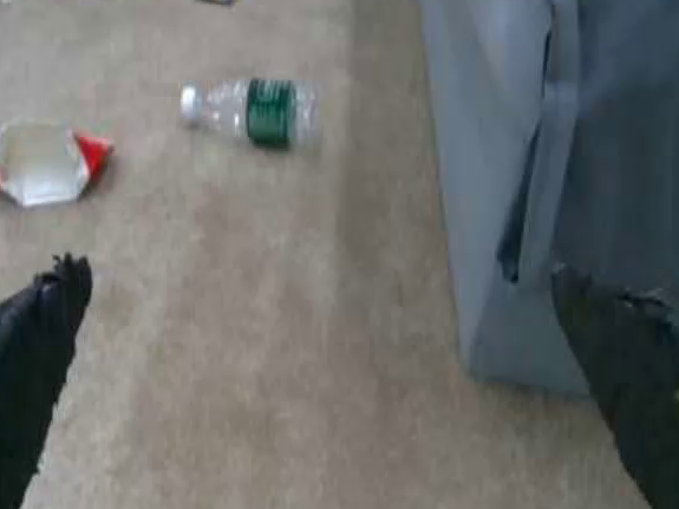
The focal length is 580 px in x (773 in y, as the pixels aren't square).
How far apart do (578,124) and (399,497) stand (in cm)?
23.4

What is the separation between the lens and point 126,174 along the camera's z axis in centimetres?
68.0

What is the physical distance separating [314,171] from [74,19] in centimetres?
55.8

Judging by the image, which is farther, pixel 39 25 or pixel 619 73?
pixel 39 25

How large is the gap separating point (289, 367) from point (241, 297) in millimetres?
87

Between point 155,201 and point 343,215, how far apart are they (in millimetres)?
218

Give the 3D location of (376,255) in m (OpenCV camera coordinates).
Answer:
(0.037, 0.001, 0.630)

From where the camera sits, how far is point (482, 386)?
524 mm

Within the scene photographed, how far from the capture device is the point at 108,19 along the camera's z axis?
1000 mm

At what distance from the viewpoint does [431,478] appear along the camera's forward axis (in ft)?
1.48

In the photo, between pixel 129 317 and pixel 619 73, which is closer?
pixel 619 73

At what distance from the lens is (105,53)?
2.962 ft

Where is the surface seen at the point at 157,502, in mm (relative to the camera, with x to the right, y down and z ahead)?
(-133, 136, 405)

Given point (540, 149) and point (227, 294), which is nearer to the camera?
point (540, 149)

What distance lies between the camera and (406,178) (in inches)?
29.17

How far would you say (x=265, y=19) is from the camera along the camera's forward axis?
41.72 inches

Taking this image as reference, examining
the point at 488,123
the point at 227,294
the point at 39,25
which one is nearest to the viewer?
the point at 488,123

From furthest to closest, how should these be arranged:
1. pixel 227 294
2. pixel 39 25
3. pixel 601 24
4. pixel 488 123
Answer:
pixel 39 25
pixel 227 294
pixel 488 123
pixel 601 24

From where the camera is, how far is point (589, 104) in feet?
1.07

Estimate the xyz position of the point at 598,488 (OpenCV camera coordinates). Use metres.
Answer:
(0.200, 0.137, 0.467)

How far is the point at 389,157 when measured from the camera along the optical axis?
77.2 cm

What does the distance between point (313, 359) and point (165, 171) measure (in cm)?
29.7

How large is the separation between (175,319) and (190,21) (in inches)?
24.58
